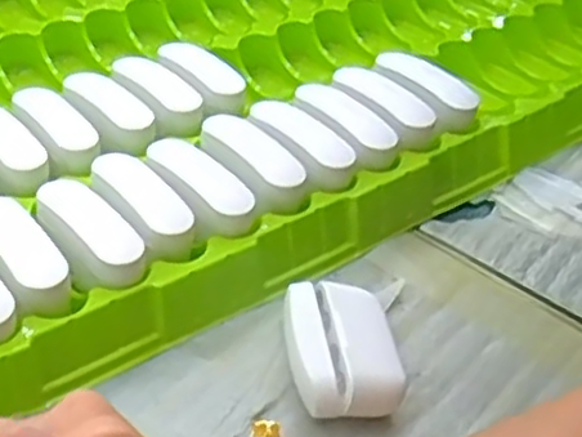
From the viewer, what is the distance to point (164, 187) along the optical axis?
369 millimetres

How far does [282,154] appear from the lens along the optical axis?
1.327ft

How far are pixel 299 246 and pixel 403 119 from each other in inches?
3.83

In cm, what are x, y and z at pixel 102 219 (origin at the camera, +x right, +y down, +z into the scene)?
(-8.0, 0.0, 34.6)

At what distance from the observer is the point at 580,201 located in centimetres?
47.2

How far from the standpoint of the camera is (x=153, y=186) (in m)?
0.37

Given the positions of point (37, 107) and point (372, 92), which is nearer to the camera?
point (37, 107)

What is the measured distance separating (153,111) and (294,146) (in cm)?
7.5

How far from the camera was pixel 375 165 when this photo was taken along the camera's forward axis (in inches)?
16.92

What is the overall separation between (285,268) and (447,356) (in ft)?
0.27

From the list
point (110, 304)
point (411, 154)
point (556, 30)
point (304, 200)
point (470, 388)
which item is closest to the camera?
point (110, 304)

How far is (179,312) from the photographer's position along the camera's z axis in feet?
1.15

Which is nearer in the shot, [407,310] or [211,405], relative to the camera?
[211,405]

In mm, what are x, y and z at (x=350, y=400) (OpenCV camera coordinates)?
(23, 71, 327)

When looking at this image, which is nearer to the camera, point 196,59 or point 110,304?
point 110,304

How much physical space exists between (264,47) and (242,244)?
0.657 ft

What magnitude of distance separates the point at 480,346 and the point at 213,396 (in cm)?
12.6

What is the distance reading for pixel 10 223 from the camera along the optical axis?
1.097ft

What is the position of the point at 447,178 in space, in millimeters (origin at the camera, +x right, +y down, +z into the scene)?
(81, -20, 465)

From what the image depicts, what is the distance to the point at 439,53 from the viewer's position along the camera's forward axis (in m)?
0.54

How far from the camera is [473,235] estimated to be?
446 millimetres

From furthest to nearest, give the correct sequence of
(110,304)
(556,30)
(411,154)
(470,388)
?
1. (556,30)
2. (411,154)
3. (470,388)
4. (110,304)

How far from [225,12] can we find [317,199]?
234mm
